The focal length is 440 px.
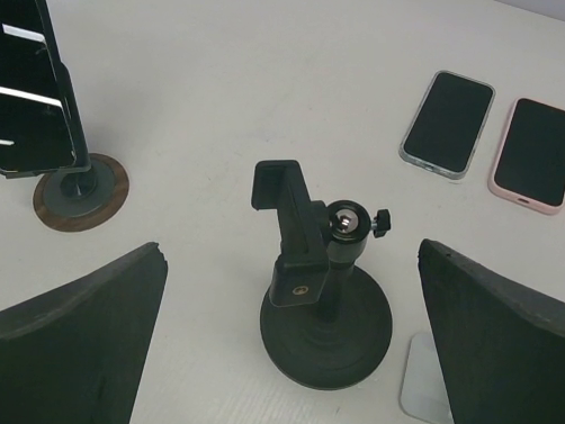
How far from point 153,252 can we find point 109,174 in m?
0.348

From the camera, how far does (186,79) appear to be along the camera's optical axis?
1.775 feet

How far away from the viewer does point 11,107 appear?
35.4 cm

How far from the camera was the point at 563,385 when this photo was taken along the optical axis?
0.226 ft

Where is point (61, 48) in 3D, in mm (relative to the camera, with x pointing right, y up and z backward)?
(-289, 213, -572)

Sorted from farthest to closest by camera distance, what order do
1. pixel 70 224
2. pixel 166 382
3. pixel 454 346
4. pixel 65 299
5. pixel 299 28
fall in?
pixel 299 28 > pixel 70 224 > pixel 166 382 > pixel 454 346 > pixel 65 299

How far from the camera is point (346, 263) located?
0.249 meters

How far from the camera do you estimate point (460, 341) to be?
0.112 meters

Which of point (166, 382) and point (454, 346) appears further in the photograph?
point (166, 382)

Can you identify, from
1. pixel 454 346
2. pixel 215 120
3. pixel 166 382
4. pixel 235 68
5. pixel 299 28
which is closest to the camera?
pixel 454 346

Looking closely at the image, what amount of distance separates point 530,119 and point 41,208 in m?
0.535

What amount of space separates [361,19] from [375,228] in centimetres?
45.8

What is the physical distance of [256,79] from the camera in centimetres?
54.1

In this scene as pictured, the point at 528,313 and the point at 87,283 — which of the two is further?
the point at 87,283

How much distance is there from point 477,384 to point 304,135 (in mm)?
411

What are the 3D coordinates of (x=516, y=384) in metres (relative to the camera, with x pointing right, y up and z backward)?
(0.045, -0.033, -0.084)

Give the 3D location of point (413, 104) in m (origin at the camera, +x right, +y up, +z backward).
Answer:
(0.157, 0.130, -0.517)

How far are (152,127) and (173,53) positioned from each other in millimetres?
128

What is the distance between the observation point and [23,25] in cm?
33.5

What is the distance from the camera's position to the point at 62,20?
0.604 m

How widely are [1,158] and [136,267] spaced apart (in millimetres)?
317

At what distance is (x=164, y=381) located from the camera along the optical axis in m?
0.359

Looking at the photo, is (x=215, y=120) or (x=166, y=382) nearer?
(x=166, y=382)
